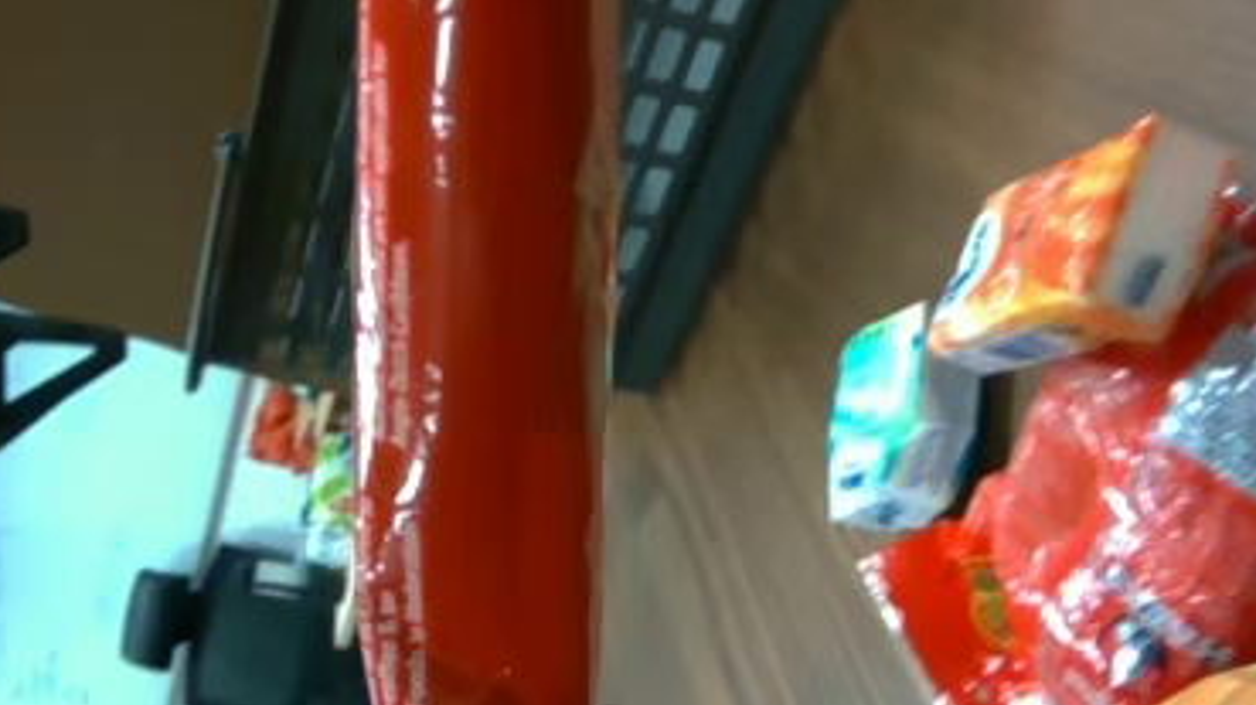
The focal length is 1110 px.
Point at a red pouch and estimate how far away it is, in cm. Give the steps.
Position in the image: (485, 175)
Edge pixels: (354, 375), (602, 379)
Apparent size = sqrt((602 - 354)**2 + (379 - 375)**2) = 248 px
Physical size ~ 1.3 cm
Distance from the camera = focal length * physical size / apparent size = 1110 * 1.3 / 248 = 5.8 cm
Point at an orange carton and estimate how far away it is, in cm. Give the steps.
Position in the image: (1090, 240)
Edge pixels: (1041, 360), (1138, 124)
Apparent size = sqrt((1138 - 1041)**2 + (360 - 124)**2) = 255 px
Physical size ~ 6.0 cm
Distance from the camera = focal length * physical size / apparent size = 1110 * 6.0 / 255 = 26.1 cm
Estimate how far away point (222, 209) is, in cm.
56.1
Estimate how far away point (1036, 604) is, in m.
0.29
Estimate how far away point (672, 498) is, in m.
0.62
